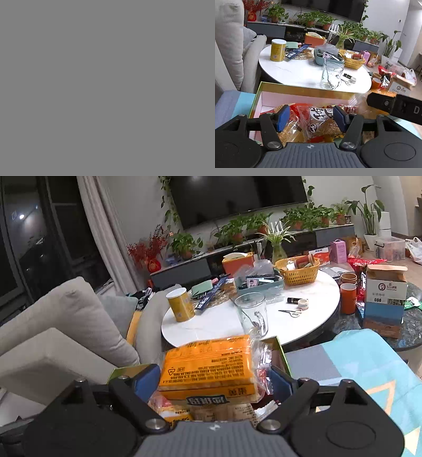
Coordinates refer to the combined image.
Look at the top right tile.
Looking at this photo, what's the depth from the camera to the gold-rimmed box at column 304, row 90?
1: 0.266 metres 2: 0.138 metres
1

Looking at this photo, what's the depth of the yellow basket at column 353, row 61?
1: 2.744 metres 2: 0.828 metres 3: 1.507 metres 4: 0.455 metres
2

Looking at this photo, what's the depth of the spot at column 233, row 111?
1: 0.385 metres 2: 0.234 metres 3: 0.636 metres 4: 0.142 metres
2

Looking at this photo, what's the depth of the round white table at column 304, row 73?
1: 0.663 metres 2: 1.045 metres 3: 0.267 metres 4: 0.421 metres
1

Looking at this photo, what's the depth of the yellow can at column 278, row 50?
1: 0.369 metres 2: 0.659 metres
2

